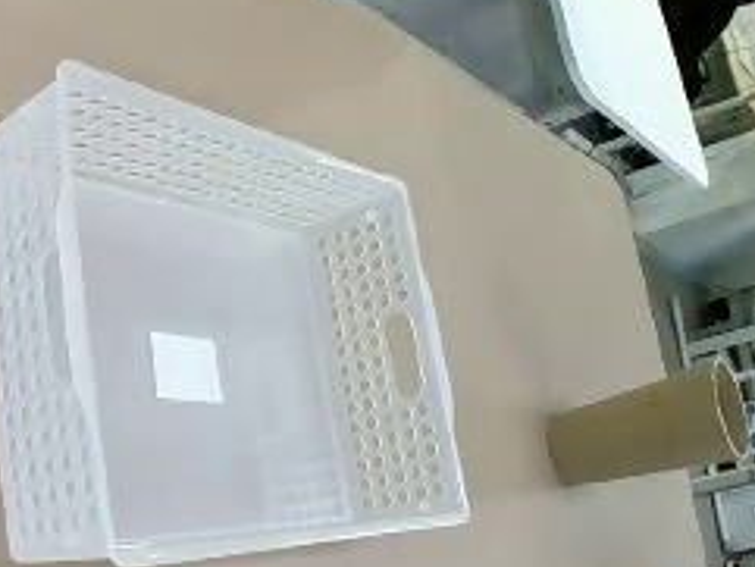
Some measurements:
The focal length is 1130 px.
> From this photo, how wide is the cup? Answer in inches. Return JSON.
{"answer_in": 2.9}
> Depth-wise, the cup or the basket: which comes first? Return JSON.
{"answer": "basket"}
> If I drew a straight line from the basket at (217, 321) to the cup at (646, 427), how long would it be? Answer in inches. Return JSON.
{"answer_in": 17.4}
> How far does the cup extend at its longest? Answer in inches. Return JSON.
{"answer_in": 6.7}
